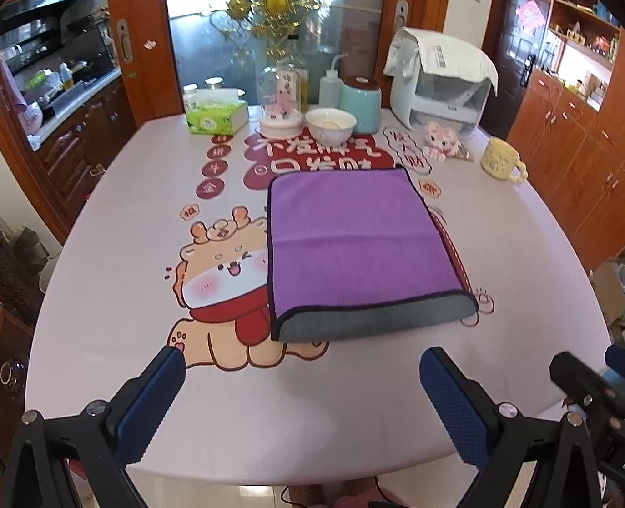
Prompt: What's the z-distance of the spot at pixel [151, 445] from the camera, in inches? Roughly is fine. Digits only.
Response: 9

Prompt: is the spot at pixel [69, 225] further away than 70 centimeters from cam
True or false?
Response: True

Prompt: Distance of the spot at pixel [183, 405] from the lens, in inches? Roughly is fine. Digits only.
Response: 11

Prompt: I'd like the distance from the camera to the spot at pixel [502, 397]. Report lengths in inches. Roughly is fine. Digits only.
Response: 11

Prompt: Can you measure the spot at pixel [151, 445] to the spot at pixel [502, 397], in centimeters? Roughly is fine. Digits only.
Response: 46

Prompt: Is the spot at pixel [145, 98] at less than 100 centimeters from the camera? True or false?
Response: True

